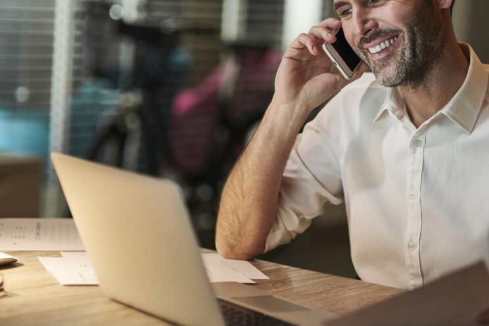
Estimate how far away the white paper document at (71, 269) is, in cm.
244.2
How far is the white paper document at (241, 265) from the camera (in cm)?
251.6
